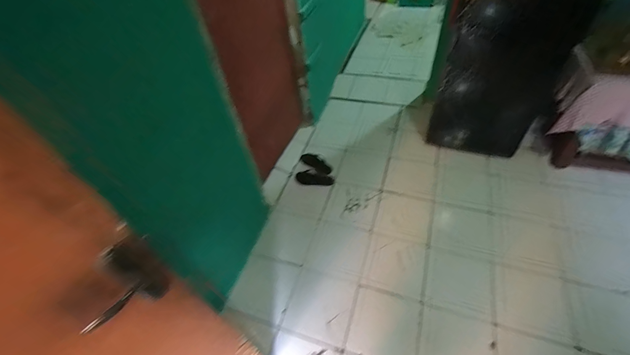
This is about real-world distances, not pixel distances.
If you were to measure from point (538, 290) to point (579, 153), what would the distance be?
952 millimetres

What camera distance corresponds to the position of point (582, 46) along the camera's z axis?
1.675m

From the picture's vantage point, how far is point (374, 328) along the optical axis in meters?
1.302

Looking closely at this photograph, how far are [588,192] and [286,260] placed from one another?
1823mm

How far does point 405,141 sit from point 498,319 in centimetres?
117.4

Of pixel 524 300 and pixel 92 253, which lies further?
pixel 524 300

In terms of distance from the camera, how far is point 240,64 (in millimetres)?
1593

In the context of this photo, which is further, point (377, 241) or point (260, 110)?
point (260, 110)

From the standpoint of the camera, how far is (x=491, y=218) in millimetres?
1634

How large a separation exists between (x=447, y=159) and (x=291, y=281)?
4.111 ft

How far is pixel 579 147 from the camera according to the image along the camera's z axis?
1.720 metres

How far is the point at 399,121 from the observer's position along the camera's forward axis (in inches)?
87.55

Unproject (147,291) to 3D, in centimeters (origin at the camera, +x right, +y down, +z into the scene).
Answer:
(-28.7, 19.5, 50.0)

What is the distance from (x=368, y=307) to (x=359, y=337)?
0.137 meters

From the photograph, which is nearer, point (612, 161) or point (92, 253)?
point (92, 253)

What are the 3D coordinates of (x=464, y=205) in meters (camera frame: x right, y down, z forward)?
(0.860, 0.161, 1.688)

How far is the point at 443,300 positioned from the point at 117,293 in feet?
4.301

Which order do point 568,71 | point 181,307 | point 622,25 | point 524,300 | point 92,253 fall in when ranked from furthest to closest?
point 568,71, point 622,25, point 524,300, point 181,307, point 92,253

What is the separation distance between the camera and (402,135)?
6.899ft

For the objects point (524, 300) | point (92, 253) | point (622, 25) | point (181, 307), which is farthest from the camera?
point (622, 25)

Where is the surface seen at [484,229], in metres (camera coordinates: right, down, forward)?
(0.916, 0.284, 1.588)

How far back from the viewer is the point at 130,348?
1.830ft

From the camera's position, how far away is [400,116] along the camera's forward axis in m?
2.271
